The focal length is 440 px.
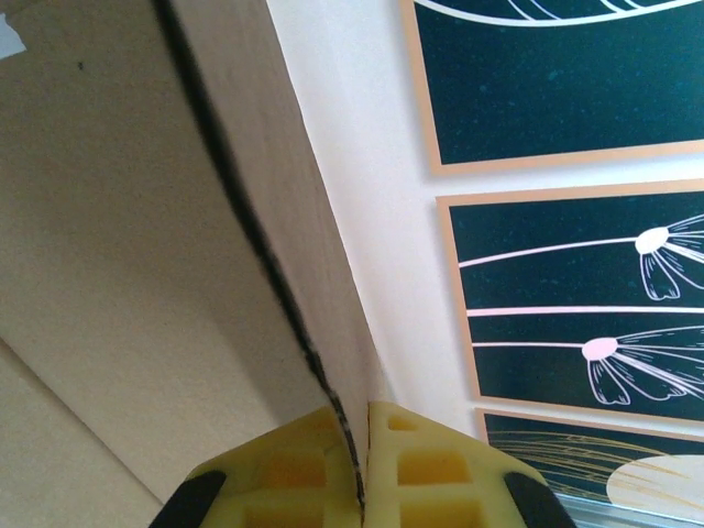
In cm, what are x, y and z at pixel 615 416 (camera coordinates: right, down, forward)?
(32.5, 18.3, 52.8)

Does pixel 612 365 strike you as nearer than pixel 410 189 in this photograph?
No

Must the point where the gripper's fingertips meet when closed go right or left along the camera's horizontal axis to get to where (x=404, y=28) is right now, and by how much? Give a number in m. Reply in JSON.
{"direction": "right", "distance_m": 0.038}

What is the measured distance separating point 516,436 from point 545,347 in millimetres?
207

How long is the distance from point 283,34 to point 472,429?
57.7 centimetres

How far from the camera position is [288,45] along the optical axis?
34.2cm

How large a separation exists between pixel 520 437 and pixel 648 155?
0.45 metres

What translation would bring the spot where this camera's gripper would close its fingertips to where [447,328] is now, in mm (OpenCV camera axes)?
(113, 39, 420)

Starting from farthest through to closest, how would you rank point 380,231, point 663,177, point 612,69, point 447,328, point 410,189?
1. point 447,328
2. point 380,231
3. point 410,189
4. point 663,177
5. point 612,69

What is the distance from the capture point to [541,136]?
1.099 feet

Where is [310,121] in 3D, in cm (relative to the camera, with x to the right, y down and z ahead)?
(-3.4, -12.7, 38.0)

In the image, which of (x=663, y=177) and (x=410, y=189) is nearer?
(x=663, y=177)

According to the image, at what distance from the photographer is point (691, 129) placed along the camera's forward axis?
0.985ft

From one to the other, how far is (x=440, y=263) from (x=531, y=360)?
0.17 metres

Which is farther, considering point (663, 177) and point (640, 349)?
point (640, 349)

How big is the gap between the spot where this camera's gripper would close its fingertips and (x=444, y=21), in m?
0.30

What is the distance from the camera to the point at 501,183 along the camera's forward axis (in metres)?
0.37

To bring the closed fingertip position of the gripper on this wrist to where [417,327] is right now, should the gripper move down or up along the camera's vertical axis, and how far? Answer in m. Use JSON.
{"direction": "down", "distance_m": 0.039}

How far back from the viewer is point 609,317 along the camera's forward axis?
0.43 m

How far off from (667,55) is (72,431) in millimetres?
395

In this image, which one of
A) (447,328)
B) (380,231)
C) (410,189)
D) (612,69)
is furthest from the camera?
(447,328)

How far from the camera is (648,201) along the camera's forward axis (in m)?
0.34

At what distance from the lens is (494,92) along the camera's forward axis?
0.33m

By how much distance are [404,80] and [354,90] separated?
1.64 inches

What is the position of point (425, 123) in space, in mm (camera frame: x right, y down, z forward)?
(62, -117, 356)

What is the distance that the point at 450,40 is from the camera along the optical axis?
1.016ft

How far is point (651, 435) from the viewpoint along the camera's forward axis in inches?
20.85
